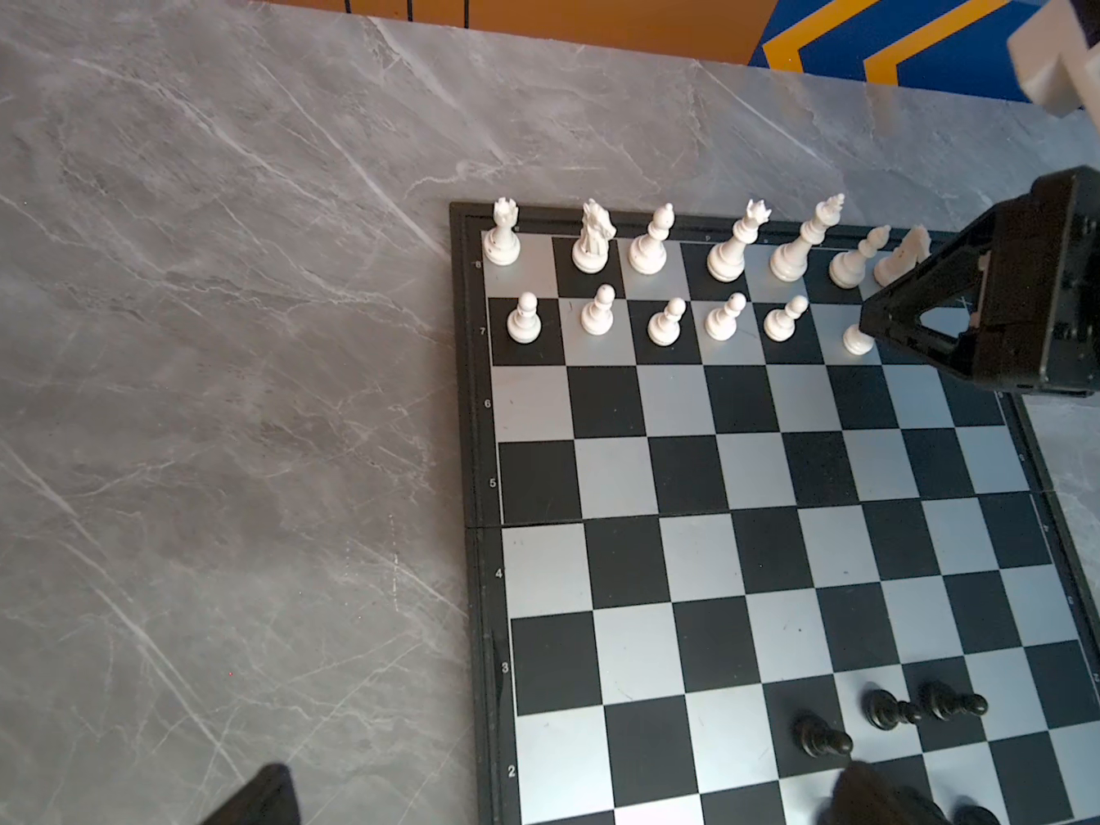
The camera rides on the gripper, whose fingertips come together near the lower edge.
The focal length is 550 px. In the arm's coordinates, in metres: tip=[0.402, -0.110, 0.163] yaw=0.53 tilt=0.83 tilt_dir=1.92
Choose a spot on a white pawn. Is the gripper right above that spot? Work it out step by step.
White pawn: pixel (856, 340)
Spot straight below the gripper: (498, 741)
Gap right in the picture ≈ 0.186 m
Gap up in the picture ≈ 0.182 m
Picture right, in the arm's axes = (cos(yaw), sin(yaw)) = (cos(0.53), sin(0.53)) = (0.863, 0.506)
Picture up, in the arm's axes = (-sin(yaw), cos(yaw)) = (-0.506, 0.863)
Move = gap right * picture right + gap up * picture up = 0.186 * (0.863, 0.506) + 0.182 * (-0.506, 0.863) = (0.068, 0.251) m
Target = tip + move = (0.402, -0.110) + (0.068, 0.251) = (0.470, 0.141) m
Distance to move = sqrt(0.068^2 + 0.251^2) = 0.260 m
Lined up (within 0.02 m)? 0.260 >= 0.02, so no
